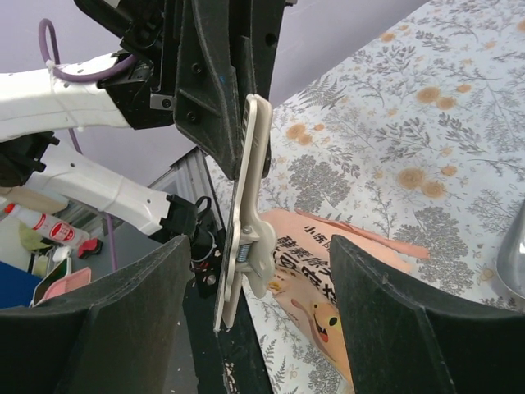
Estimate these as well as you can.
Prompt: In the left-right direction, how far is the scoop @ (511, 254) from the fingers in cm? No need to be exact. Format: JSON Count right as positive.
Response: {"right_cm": 31}

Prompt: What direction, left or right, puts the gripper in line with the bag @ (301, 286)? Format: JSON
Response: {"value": "right"}

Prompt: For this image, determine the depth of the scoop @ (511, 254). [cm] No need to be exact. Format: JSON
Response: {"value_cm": 39}

